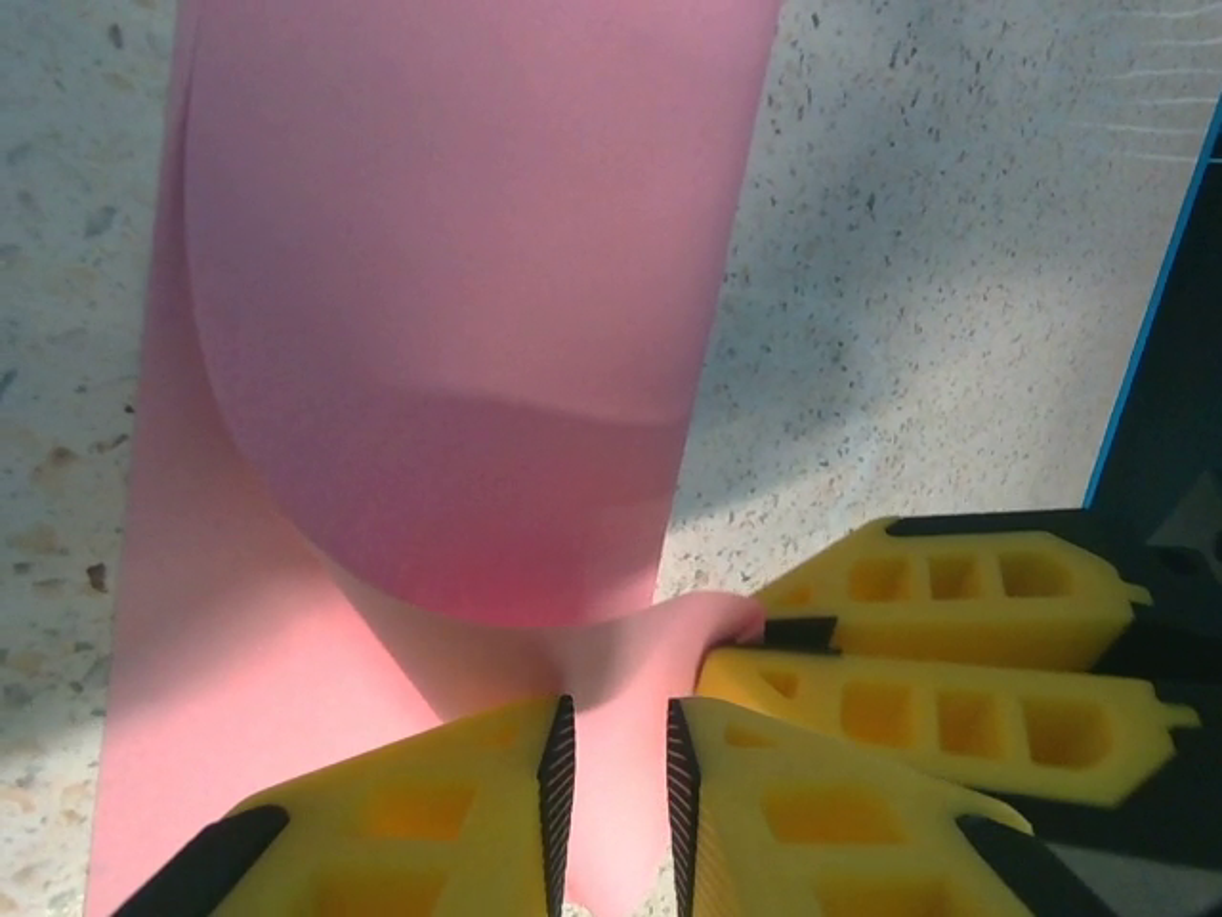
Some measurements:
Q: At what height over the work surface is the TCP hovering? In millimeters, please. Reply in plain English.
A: The drop is 42mm.
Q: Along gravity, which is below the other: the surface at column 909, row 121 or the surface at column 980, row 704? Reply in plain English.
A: It's the surface at column 909, row 121.
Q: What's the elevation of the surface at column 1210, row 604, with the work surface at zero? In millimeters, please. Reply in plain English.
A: It's 89mm up.
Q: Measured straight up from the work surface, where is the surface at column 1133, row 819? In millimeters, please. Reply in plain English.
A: It's 91mm up.
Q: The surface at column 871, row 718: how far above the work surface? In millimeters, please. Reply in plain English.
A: Its height is 58mm.
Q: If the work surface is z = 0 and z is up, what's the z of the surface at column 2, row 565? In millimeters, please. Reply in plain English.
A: It's 0mm up.
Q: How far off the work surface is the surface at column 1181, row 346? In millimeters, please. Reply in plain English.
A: Its height is 16mm.
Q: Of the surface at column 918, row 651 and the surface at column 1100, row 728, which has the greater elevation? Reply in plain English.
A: It's the surface at column 1100, row 728.
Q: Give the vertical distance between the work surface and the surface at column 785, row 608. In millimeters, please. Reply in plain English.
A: It's 38mm up.
